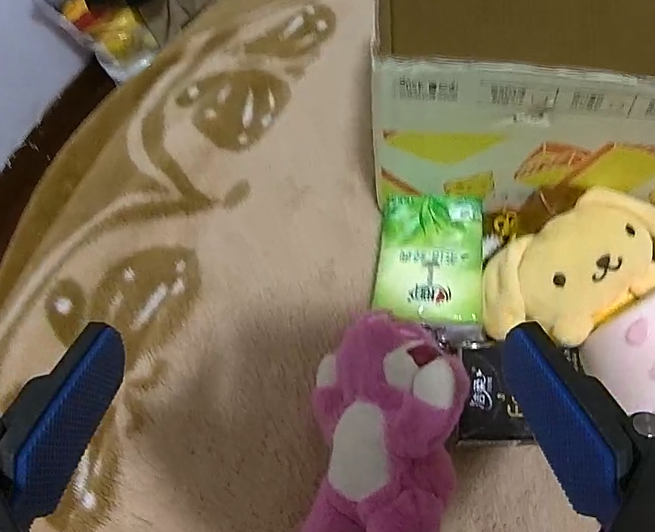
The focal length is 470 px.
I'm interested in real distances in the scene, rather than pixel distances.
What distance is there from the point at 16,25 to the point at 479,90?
43.58 inches

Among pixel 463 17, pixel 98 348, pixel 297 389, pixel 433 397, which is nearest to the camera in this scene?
pixel 98 348

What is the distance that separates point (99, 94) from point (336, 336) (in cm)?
119.4

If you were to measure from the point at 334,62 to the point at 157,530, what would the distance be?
36.3cm

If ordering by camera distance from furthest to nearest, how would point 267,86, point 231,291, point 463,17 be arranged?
point 267,86
point 463,17
point 231,291

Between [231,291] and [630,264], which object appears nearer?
[630,264]

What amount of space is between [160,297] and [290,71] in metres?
0.220

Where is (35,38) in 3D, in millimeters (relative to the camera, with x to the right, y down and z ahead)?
(-715, -525, 866)

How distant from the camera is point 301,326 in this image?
25.0 centimetres

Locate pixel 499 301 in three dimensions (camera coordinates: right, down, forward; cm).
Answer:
(8.4, 1.9, 21.8)

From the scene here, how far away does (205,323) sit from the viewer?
0.844 feet

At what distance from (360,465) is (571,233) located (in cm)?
14.8

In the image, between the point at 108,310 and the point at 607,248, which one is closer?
the point at 607,248

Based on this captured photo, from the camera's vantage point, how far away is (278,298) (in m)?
0.260

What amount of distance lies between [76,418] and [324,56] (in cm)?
36.7

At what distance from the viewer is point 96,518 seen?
0.201 m

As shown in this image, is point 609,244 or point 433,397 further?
point 609,244

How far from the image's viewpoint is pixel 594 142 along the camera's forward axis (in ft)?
0.647

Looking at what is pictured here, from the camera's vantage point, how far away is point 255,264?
27.2 centimetres

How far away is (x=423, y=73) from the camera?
17.7cm

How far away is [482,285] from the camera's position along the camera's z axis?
219 millimetres

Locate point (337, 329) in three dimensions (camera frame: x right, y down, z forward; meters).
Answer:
(0.005, 0.034, 0.246)

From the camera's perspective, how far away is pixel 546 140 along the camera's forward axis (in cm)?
20.2
